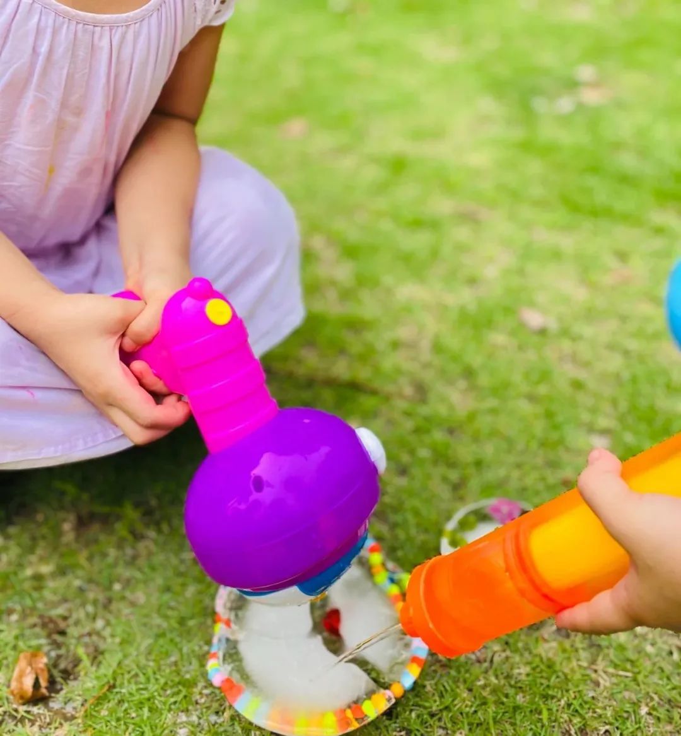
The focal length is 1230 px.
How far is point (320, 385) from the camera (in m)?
0.923
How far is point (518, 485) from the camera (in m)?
0.838
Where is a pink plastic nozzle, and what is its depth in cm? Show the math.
Position in the image: (210, 364)
Opposite edges: (173, 294), (245, 434)
Apparent size = sqrt((245 - 173)**2 + (434 - 294)**2) = 157 px
Actual size ~ 8.0 cm
Depth = focal length * actual size / apparent size = 1230 * 8.0 / 157 = 62.7 cm
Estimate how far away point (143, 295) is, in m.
0.703
